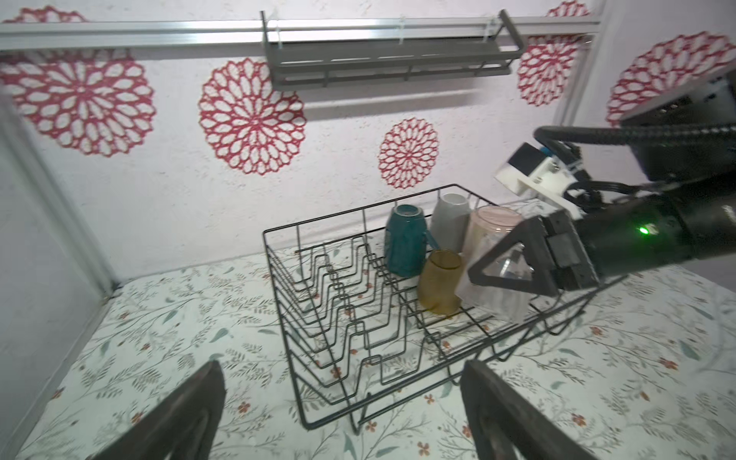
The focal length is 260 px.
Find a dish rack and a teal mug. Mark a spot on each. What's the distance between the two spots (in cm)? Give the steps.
Dish rack: at (372, 352), depth ≈ 38.5 cm
Teal mug: at (407, 234), depth ≈ 44.8 cm
Offset across the image ≈ 17.7 cm
Depth offset = 44.8 - 38.5 = 6.3 cm
Distance = sqrt(offset across the image^2 + depth offset^2) = sqrt(17.7^2 + 6.3^2) = 18.8 cm
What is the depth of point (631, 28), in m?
0.562
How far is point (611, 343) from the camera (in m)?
0.382
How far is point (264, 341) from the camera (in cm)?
40.8
